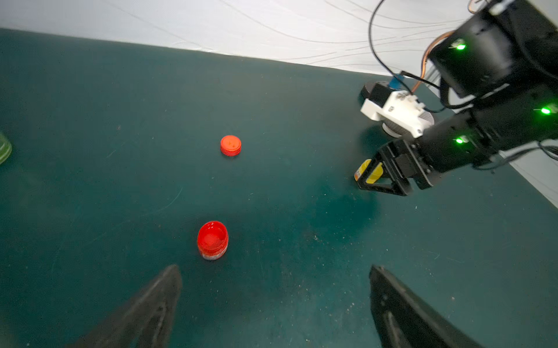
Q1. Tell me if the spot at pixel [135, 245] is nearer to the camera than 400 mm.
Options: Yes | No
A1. Yes

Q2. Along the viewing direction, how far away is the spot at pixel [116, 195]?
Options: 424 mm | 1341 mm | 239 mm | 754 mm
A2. 239 mm

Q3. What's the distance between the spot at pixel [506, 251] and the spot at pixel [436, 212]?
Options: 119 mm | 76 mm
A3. 119 mm

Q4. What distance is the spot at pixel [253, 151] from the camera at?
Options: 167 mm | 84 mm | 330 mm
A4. 330 mm

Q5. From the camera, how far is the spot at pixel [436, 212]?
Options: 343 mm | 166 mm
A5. 343 mm

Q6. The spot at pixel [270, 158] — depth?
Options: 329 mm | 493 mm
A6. 329 mm

